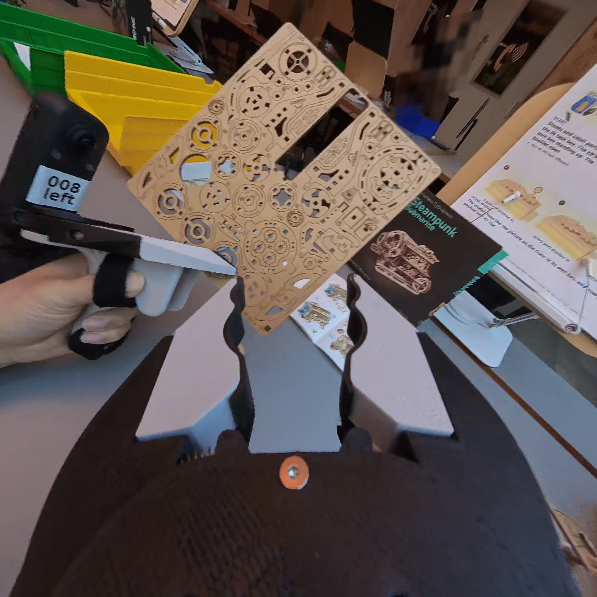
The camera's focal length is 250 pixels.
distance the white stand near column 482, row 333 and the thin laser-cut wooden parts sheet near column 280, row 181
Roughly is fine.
51 cm
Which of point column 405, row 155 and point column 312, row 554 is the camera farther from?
point column 405, row 155
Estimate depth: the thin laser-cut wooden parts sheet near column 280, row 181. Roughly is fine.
19 cm
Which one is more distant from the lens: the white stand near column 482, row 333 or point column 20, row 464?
the white stand near column 482, row 333
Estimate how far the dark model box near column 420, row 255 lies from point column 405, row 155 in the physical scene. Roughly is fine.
25 cm
